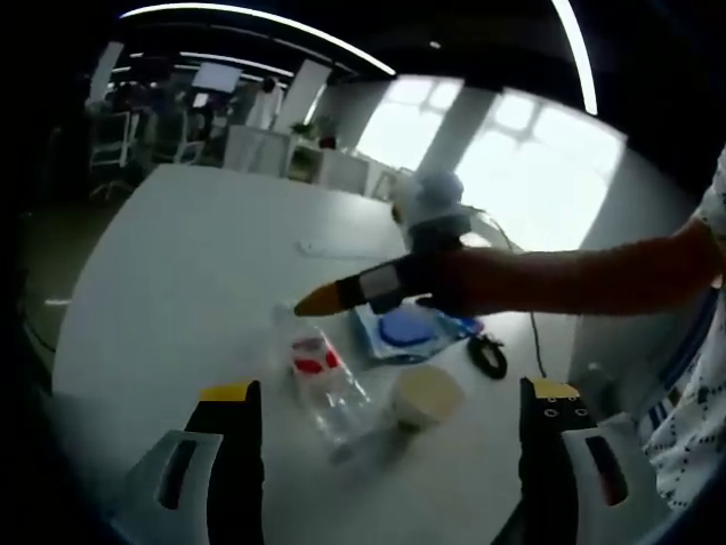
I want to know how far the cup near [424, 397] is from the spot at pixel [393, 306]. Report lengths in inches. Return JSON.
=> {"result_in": 3.6}
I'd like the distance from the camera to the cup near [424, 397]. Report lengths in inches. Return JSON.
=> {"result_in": 7.7}
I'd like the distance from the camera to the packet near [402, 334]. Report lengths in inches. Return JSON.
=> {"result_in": 14.9}
